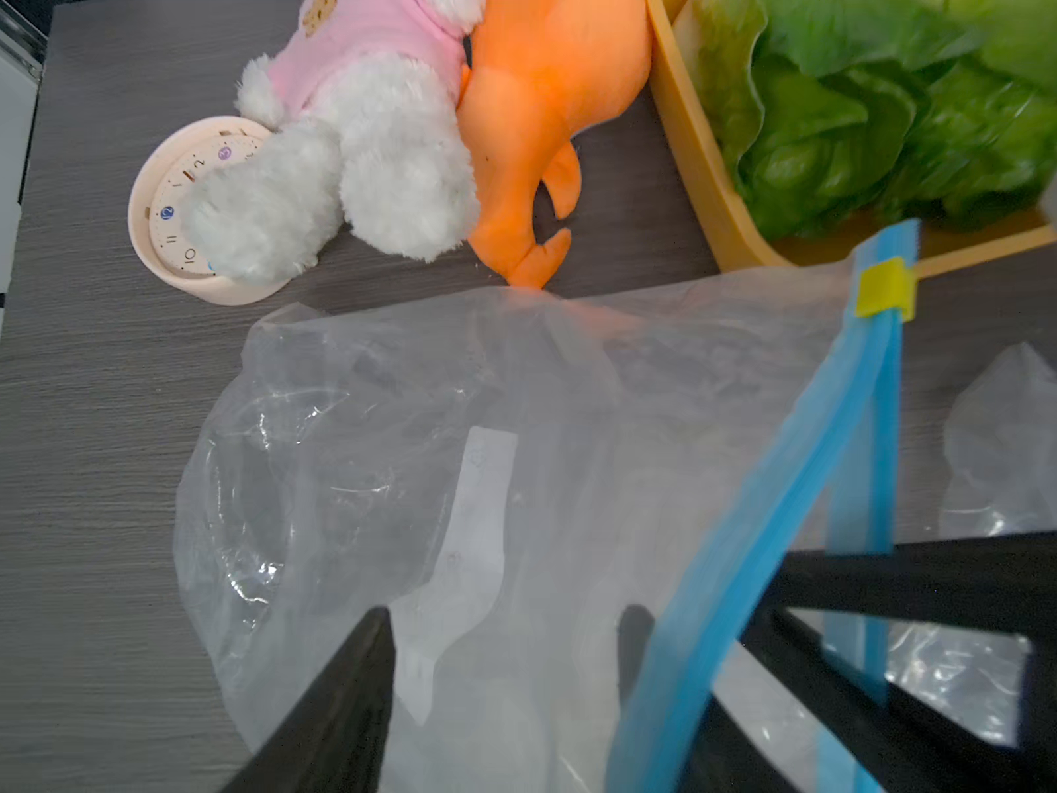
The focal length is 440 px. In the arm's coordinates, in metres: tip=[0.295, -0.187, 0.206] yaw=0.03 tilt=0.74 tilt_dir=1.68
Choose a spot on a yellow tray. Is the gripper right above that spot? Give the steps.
Yellow tray: pixel (740, 249)
Where the gripper would land: (521, 552)
Gap right in the picture ≈ 0.123 m
Gap up in the picture ≈ 0.150 m
Picture right, in the arm's axes = (cos(yaw), sin(yaw)) = (cos(0.03), sin(0.03)) = (1.000, 0.030)
Picture up, in the arm's axes = (-sin(yaw), cos(yaw)) = (-0.030, 1.000)
Move = gap right × picture right + gap up × picture up = 0.123 × (1.000, 0.030) + 0.150 × (-0.030, 1.000) = (0.118, 0.154) m
Goal = tip + move = (0.295, -0.187) + (0.118, 0.154) = (0.413, -0.033) m
Length of the move = √(0.118² + 0.154²) = 0.194 m
Lined up (within 0.02 m)? 0.194 ≥ 0.02, so no
